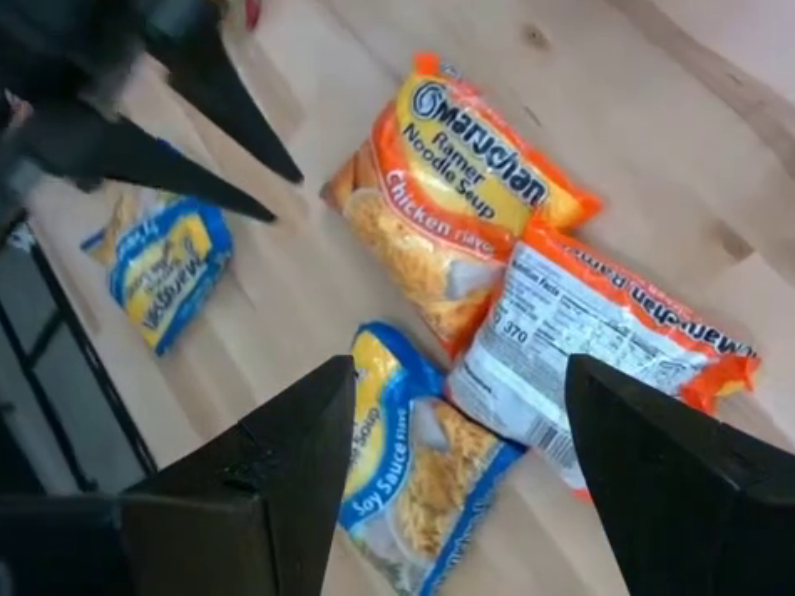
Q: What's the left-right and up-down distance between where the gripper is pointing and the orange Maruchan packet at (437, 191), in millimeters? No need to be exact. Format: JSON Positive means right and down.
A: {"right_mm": -3, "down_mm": -6}
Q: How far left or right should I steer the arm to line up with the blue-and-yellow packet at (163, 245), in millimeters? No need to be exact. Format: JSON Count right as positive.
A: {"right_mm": -202}
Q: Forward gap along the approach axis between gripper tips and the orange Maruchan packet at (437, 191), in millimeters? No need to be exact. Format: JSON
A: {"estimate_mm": 190}
